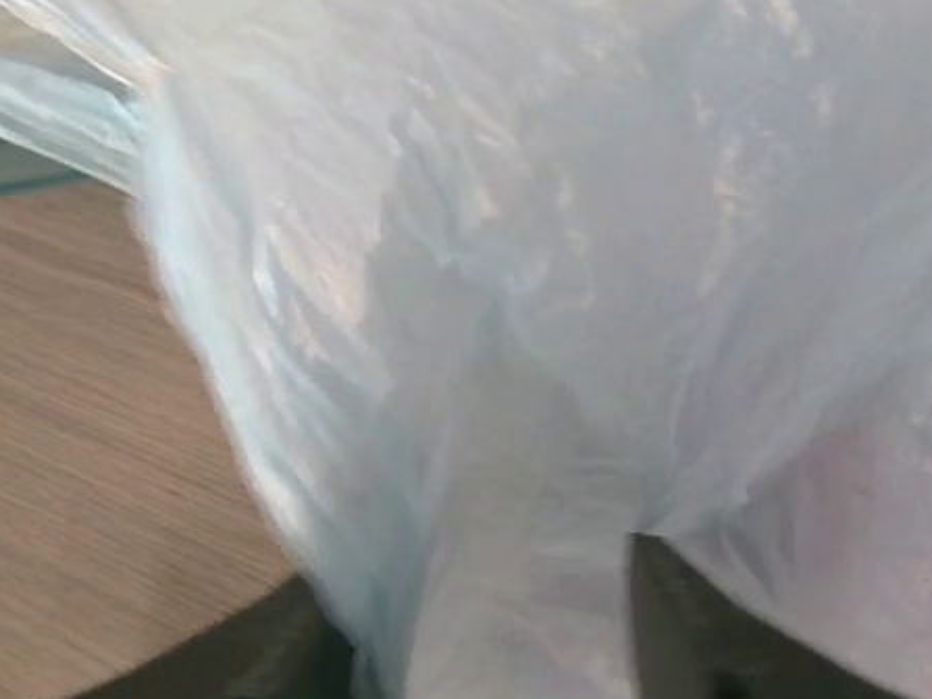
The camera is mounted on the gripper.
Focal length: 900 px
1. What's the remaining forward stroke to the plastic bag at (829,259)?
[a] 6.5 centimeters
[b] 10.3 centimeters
[b] 10.3 centimeters
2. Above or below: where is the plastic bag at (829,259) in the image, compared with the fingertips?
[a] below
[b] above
[b] above
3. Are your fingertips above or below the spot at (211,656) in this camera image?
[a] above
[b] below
[a] above
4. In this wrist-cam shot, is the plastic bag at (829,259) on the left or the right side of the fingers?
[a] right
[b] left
[a] right
